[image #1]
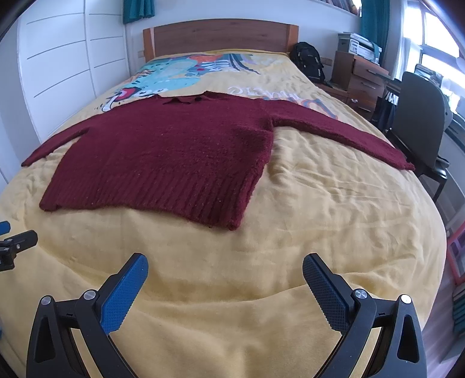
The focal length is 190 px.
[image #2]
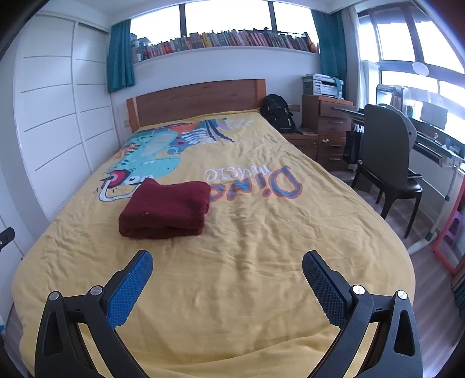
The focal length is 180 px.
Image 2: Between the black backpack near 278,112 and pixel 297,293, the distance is 1.78 metres.
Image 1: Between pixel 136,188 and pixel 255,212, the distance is 0.18 metres.
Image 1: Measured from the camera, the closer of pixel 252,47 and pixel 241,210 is pixel 241,210.
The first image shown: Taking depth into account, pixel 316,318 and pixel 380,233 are 0.16 metres apart.
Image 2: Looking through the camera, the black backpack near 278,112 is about 1.66 metres away.
